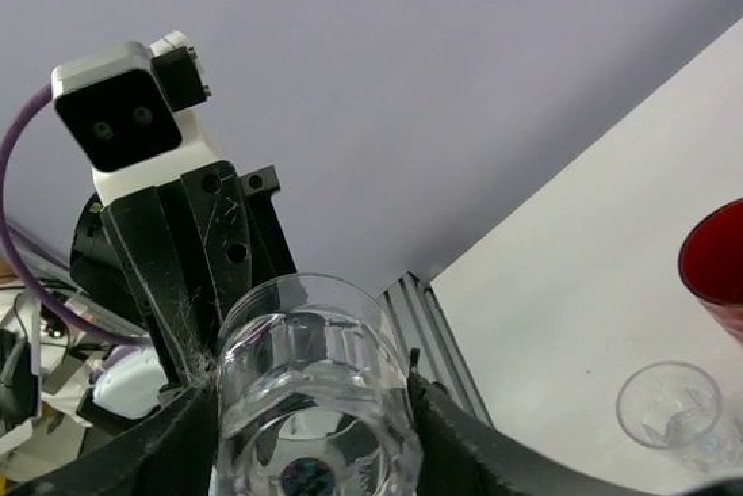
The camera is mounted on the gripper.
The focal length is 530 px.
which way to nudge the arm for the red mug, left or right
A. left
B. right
B
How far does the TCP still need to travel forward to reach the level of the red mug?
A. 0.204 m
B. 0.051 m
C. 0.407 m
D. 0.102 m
A
